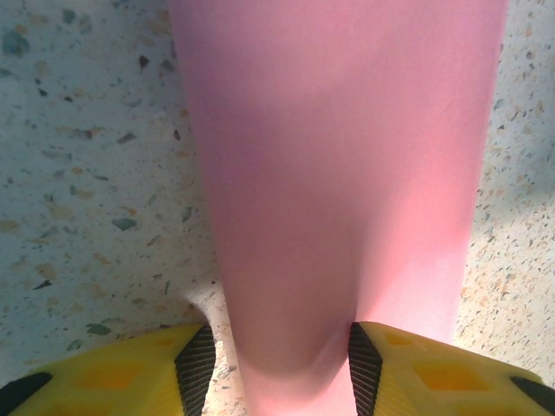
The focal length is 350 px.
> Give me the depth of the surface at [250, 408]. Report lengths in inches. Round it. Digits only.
4
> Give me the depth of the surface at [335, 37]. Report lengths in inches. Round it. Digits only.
3
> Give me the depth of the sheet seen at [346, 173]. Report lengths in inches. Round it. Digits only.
3
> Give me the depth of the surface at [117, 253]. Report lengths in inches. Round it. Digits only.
3
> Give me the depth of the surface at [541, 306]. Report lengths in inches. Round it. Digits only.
7
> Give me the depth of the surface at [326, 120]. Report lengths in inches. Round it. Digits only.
3
